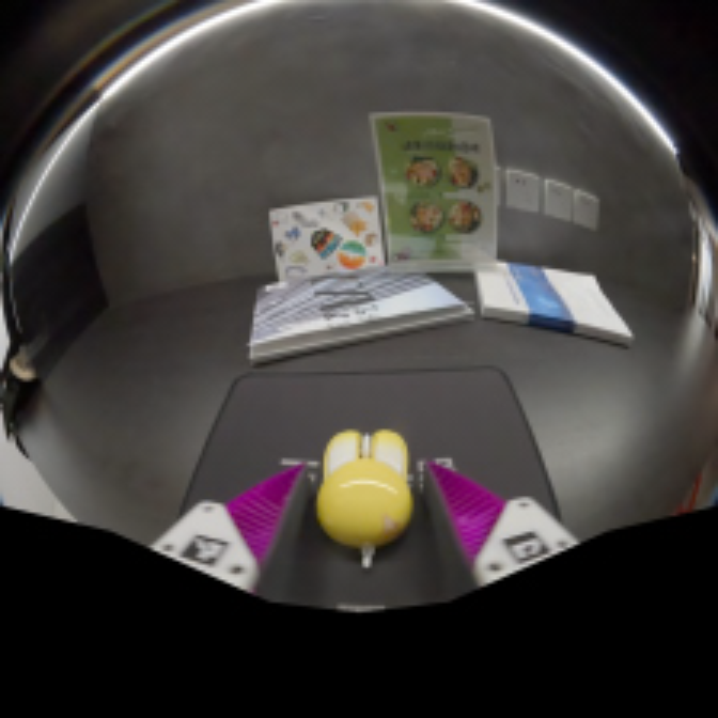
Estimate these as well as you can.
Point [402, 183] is 179 millimetres above the table.
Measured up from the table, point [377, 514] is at 41 millimetres.
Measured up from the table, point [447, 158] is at 232 millimetres.
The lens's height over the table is 194 millimetres.
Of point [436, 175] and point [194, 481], point [436, 175] is higher.
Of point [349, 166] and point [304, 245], point [349, 166] is higher.
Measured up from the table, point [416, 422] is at 0 millimetres.
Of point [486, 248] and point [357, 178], point [357, 178] is higher.
